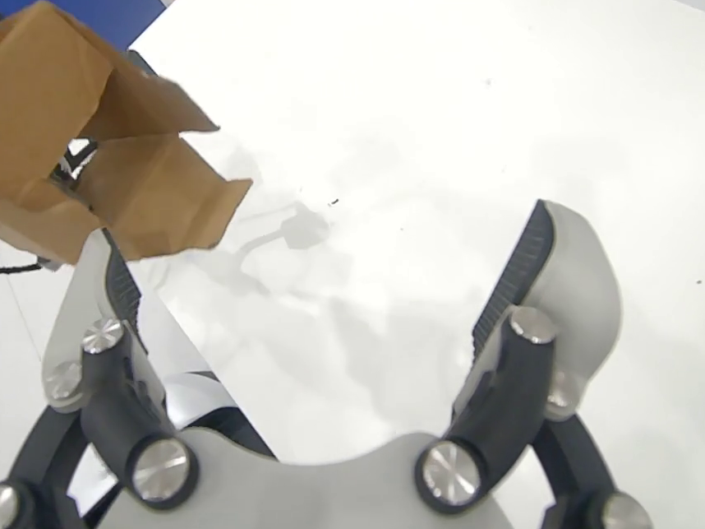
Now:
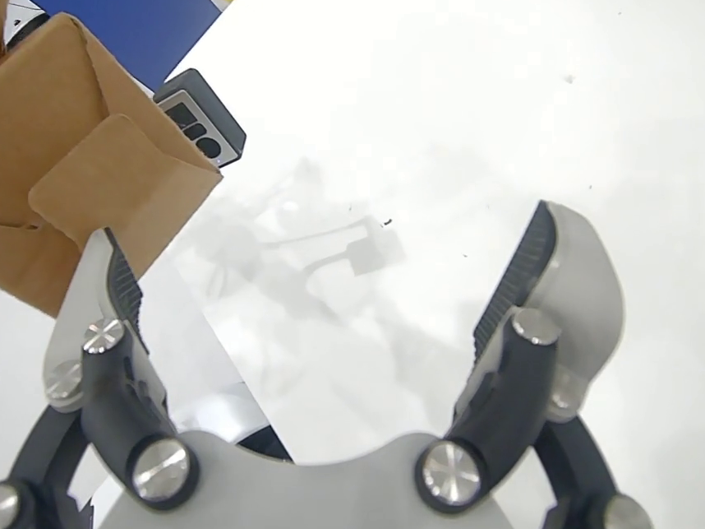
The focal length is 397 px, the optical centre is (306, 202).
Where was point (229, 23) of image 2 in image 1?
[178, 15]
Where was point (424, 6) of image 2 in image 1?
[359, 13]
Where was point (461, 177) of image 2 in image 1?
[387, 166]
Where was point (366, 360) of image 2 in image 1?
[301, 332]
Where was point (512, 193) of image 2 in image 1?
[429, 181]
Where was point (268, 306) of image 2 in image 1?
[209, 286]
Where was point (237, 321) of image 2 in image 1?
[179, 302]
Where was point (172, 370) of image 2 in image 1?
hidden
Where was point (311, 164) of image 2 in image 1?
[253, 153]
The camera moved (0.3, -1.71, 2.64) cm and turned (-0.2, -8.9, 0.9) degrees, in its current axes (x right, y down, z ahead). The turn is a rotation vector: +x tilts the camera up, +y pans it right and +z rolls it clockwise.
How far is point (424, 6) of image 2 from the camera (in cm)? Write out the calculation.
Match in image 1: (359, 13)
Lens distortion: small
With the camera's turn undone = (359, 13) rotated by (0.2, 8.9, -0.9) degrees = (421, 4)
Shift in x = 421 − 424 = -3 px, too small to triangulate
Depth by eye ≈ 46.4 cm
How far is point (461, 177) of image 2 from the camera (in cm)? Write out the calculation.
Match in image 1: (387, 166)
Lens distortion: small
With the camera's turn undone = (387, 166) rotated by (0.2, 8.9, -0.9) degrees = (453, 161)
Shift in y = 161 − 177 = -16 px
Pixels from centre = 161 − 202 = -41 px
Depth = (focal length × move down − pixels from centre × move ahead) ÷ shift = (397 × (-1.71) − (-41) × 2.64) ÷ (-16) = (-678.87 − (-108.24)) ÷ (-16) = -570.63 ÷ (-16) = 35.7 cm
